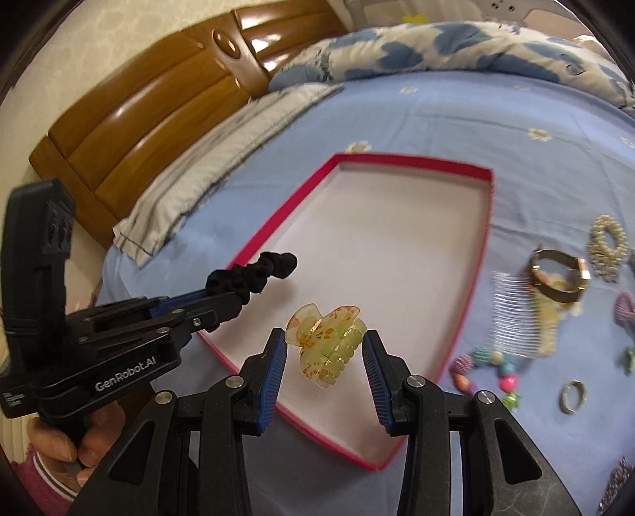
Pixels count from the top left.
- What's the distance from my viewpoint to the spot at pixel (515,363)? Measure in inches. No need to be exact.
= 5
- Estimate depth: the spot at pixel (358,434). Measure in inches. No need to be exact.
= 5
- The spot at pixel (420,191) vs the spot at pixel (254,465): how much deeper into the scene is the first? Measure in inches. No need to be exact.
= 4
- Find the depth of the spot at pixel (475,151). Measure in inches. No need to be exact.
= 10
- Less than 7 inches from the camera: is that where the spot at pixel (298,193) is?
= Nope.
- From this vantage point, how far off is the spot at pixel (435,288)? Measure in inches. No need to be exact.
= 7
- Give me the direct distance from the spot at pixel (254,465) to the spot at pixel (435,288). Measure in inches. No need to be exact.
= 8
